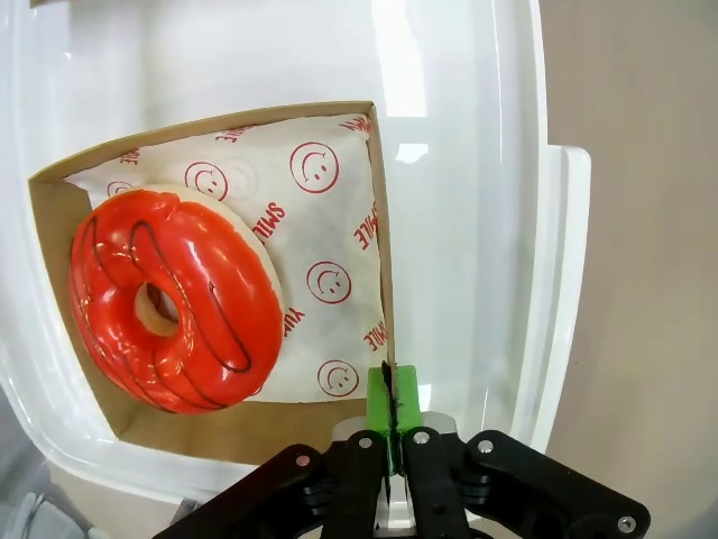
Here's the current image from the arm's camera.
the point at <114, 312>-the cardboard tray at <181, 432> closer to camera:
point at <114, 312>
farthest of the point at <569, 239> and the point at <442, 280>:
point at <442, 280>
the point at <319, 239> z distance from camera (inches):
6.0
